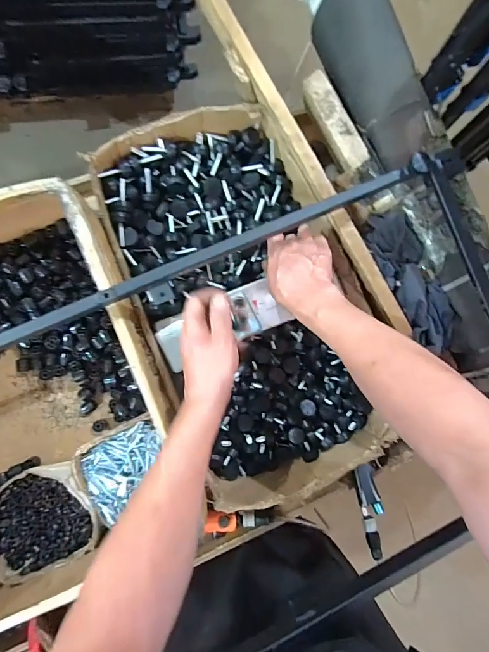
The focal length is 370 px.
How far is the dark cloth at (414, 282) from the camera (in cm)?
54.7
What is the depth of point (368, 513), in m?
0.66
